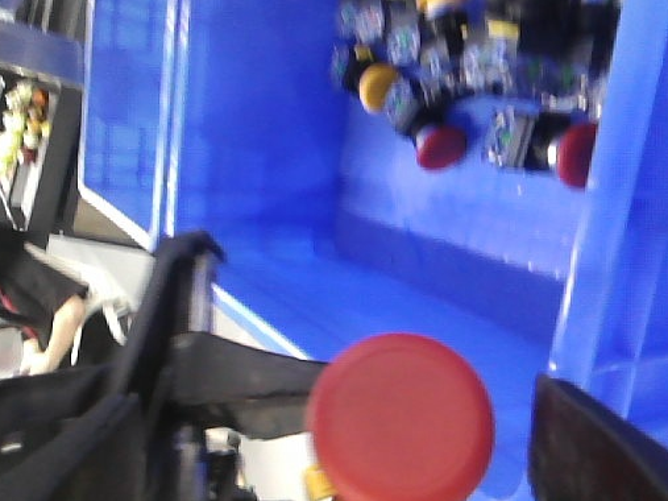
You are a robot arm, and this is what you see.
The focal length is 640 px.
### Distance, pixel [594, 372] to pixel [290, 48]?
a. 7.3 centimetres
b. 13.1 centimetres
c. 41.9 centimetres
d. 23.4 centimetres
c

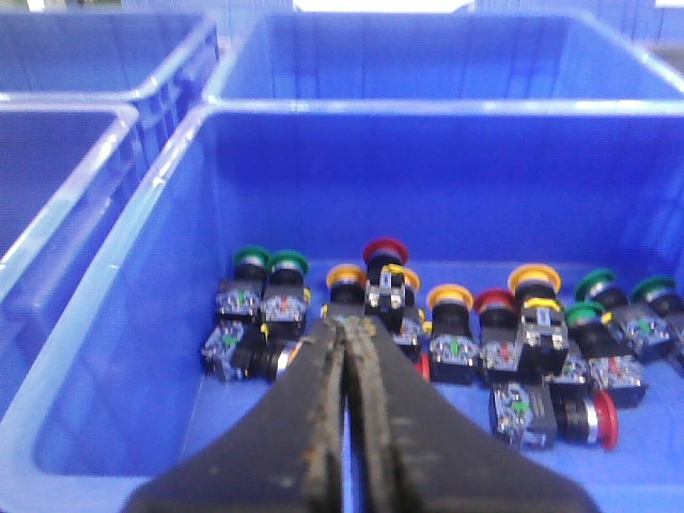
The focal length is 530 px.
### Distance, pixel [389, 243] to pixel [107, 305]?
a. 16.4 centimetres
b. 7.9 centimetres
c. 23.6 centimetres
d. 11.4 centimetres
c

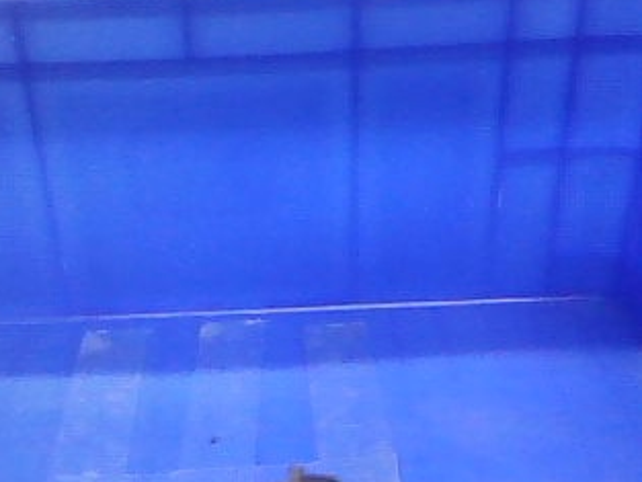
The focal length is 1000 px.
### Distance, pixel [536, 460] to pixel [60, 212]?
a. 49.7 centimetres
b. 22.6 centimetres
b

